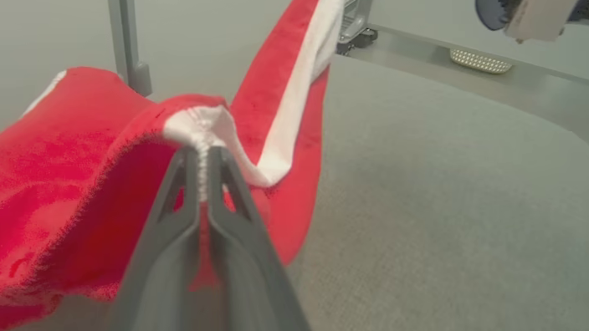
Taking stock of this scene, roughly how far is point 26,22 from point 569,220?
699 millimetres

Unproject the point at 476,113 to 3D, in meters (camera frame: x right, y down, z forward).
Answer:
(0.247, -0.074, 0.622)

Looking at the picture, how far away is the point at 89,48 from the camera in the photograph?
61.5cm

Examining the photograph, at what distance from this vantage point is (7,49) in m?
0.51

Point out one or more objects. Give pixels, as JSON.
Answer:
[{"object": "garment", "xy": [43, 203]}]

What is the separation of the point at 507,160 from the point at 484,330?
0.26 meters

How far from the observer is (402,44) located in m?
1.34

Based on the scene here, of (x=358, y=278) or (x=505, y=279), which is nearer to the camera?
(x=358, y=278)

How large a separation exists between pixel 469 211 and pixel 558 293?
9.4cm

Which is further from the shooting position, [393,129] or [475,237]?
[393,129]

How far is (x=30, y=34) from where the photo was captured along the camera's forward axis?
52.8cm

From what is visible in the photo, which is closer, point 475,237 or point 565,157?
point 475,237

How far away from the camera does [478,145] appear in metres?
0.56

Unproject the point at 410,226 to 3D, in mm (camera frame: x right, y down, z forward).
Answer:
(101, 53, 403)

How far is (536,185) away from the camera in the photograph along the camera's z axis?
0.51 m

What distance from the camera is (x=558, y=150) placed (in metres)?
0.58

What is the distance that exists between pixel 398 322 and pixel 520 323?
4.02 inches

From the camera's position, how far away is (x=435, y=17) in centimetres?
126.4
